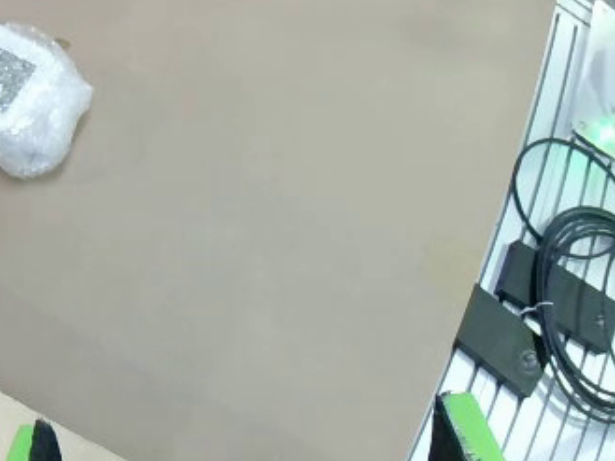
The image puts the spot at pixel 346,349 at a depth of 18.0 in.
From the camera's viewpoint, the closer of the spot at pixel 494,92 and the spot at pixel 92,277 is the spot at pixel 92,277.
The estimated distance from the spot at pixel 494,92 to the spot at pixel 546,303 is 8.8 in.
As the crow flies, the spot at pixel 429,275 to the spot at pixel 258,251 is 5.0 in.
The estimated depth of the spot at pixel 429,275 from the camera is 19.4 in.
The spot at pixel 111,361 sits 16.2 in from the camera.
